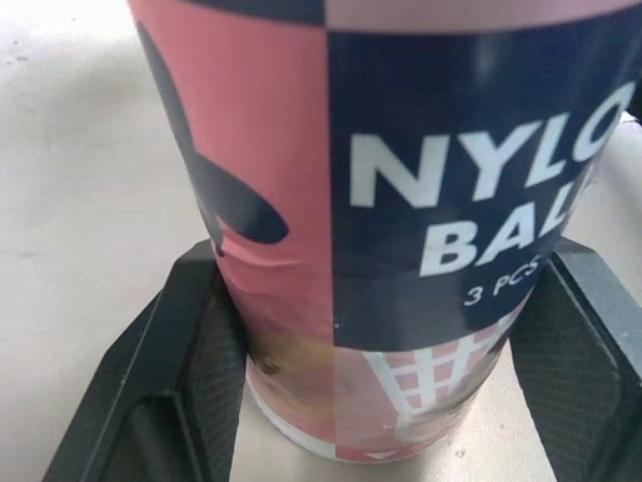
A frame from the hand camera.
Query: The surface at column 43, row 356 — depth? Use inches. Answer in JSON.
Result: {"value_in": 4.4}
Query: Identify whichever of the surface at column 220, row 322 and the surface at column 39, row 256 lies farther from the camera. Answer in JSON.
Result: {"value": "surface at column 39, row 256"}
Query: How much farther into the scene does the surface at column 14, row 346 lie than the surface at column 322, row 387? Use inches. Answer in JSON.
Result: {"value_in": 1.6}
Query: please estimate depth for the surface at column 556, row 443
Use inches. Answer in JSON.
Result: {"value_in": 2.7}
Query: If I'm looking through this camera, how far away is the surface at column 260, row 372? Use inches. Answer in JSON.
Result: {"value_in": 3.3}
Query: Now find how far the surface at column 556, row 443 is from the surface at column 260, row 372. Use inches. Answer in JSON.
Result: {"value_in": 1.8}
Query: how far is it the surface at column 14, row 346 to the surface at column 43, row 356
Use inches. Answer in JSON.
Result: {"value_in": 0.3}
